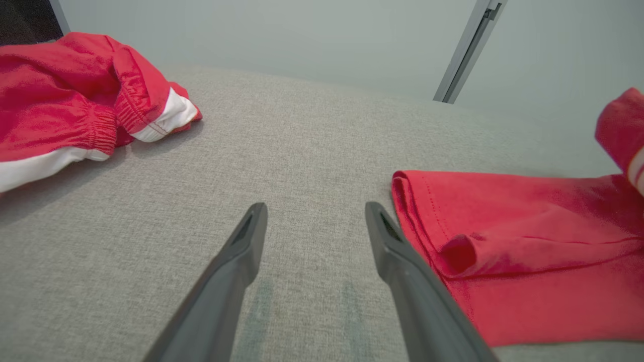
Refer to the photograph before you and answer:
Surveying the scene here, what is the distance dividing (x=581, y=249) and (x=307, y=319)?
0.598ft

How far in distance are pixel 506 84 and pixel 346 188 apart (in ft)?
2.211

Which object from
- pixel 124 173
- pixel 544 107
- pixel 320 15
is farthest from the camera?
pixel 544 107

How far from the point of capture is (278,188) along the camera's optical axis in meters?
0.187

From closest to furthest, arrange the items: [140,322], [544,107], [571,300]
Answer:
[140,322] → [571,300] → [544,107]

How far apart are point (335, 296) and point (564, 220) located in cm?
17.5

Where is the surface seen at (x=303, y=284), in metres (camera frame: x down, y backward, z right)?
(0.062, -0.139, -0.009)

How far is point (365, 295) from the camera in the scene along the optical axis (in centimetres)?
13.9

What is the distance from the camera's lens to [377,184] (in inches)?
7.95

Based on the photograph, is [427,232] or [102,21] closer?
[427,232]

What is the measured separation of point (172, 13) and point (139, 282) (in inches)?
25.37

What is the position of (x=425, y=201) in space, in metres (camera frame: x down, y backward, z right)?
(0.019, -0.174, 0.074)

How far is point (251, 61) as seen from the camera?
2.019 ft

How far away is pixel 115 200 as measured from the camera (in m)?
0.163

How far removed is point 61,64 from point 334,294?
0.256 metres

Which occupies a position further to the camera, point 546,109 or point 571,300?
point 546,109

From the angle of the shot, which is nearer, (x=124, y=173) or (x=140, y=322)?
(x=140, y=322)

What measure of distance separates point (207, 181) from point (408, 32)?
574mm

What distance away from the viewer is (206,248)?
14.7cm

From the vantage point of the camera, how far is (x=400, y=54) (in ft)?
1.934

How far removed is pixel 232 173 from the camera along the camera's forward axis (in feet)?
0.629

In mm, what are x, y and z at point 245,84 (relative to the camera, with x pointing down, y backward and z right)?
(-120, -328, -99)

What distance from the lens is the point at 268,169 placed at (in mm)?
201
